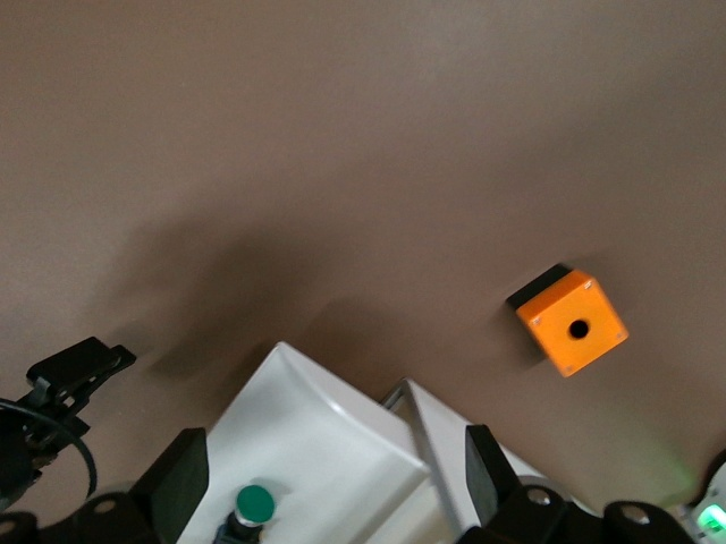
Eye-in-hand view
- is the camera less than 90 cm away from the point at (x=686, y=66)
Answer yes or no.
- Yes
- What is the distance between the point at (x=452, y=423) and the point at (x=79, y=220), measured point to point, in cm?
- About 42.9 cm
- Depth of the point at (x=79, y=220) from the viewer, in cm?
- About 42.9 cm
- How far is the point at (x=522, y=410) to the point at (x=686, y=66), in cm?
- About 39.6 cm
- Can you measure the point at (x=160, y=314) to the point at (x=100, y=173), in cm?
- About 15.0 cm
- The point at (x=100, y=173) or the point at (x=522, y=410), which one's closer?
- The point at (x=100, y=173)
